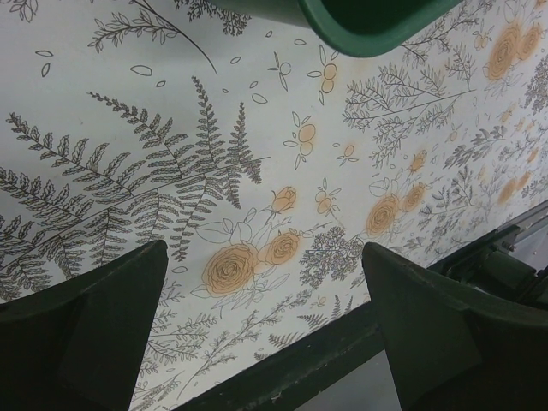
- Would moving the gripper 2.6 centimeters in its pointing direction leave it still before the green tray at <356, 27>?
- no
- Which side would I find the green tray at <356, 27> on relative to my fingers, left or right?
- right
